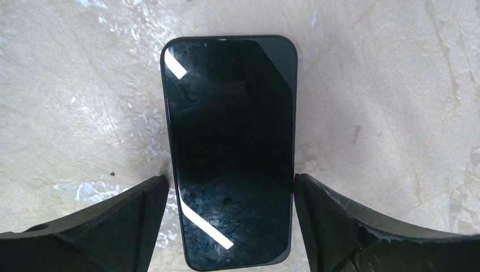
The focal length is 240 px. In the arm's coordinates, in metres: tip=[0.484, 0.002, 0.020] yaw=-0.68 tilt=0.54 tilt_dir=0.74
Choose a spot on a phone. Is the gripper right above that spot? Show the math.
Phone: at (228, 75)
Going straight down, the gripper lands at: (230, 179)
Error right in the picture ≈ -0.001 m
Error up in the picture ≈ 0.061 m
Picture right, in the arm's axes = (cos(yaw), sin(yaw)) = (cos(-0.68), sin(-0.68)) = (0.778, -0.629)
Picture up, in the arm's axes = (-sin(yaw), cos(yaw)) = (0.629, 0.778)
Move = error right × picture right + error up × picture up = -0.001 × (0.778, -0.629) + 0.061 × (0.629, 0.778) = (0.038, 0.048) m
Goal = tip + move = (0.484, 0.002) + (0.038, 0.048) = (0.522, 0.050) m
Length of the move = √(0.038² + 0.048²) = 0.061 m
Lined up (within 0.02 m)? 0.061 ≥ 0.02, so no
